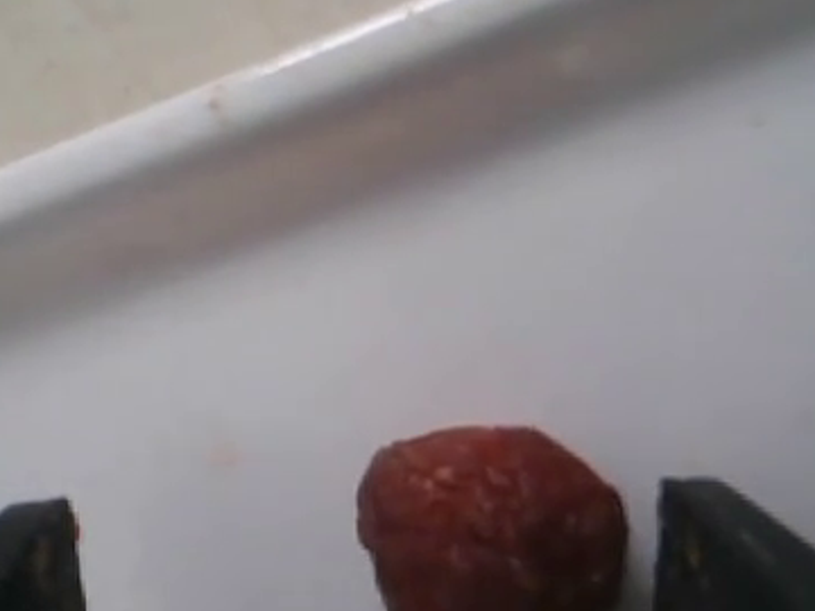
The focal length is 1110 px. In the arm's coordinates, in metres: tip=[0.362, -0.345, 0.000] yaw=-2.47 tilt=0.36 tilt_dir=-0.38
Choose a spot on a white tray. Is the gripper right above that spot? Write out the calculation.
White tray: at (696, 191)
Going straight down, the gripper lands at: (362, 571)
Error right in the picture ≈ 0.037 m
Error up in the picture ≈ 0.041 m
Picture right, in the arm's axes = (cos(yaw), sin(yaw)) = (cos(-2.47), sin(-2.47)) = (-0.783, -0.622)
Picture up, in the arm's axes = (-sin(yaw), cos(yaw)) = (0.622, -0.783)
Move = error right · picture right + error up · picture up = 0.037 · (-0.783, -0.622) + 0.041 · (0.622, -0.783) = (-0.003, -0.055) m
New position = tip + move = (0.362, -0.345) + (-0.003, -0.055) = (0.359, -0.400) m
Length of the move = √((-0.003)² + (-0.055)²) = 0.055 m
Lined up (within 0.02 m)? 0.055 ≥ 0.02, so no
